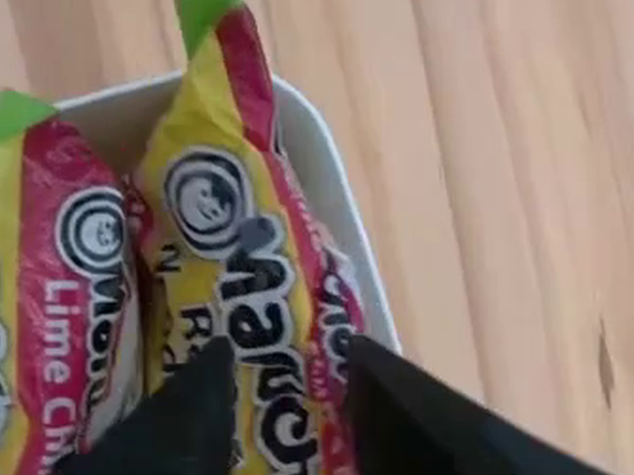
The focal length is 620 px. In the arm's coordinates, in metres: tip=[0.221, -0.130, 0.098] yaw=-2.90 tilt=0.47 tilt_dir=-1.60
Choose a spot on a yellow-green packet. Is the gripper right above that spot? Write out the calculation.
Yellow-green packet: pixel (271, 269)
Where the gripper would land: (292, 356)
Offset right in the picture ~ -0.004 m
Offset up in the picture ~ 0.016 m
Picture right, in the arm's axes = (cos(yaw), sin(yaw)) = (cos(-2.90), sin(-2.90)) = (-0.971, -0.239)
Picture up, in the arm's axes = (-sin(yaw), cos(yaw)) = (0.239, -0.971)
Move = offset right * picture right + offset up * picture up = -0.004 * (-0.971, -0.239) + 0.016 * (0.239, -0.971) = (0.008, -0.015) m
New position = tip + move = (0.221, -0.130) + (0.008, -0.015) = (0.229, -0.145) m
Distance to move = sqrt(0.008**2 + (-0.015)**2) = 0.017 m
Lined up (within 0.02 m)? 0.017 < 0.02, so yes
